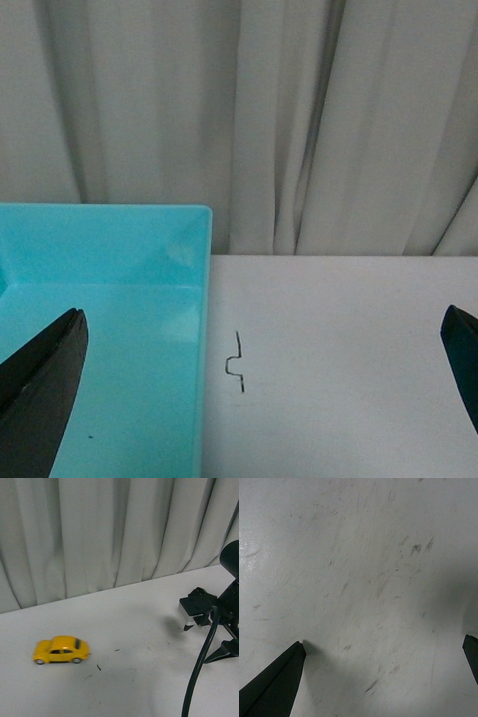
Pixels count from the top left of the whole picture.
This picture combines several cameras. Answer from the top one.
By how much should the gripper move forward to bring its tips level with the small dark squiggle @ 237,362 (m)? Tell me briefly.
Looks like 0.215 m.

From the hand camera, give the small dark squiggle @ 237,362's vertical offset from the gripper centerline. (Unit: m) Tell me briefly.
Nudge it 0.256 m down.

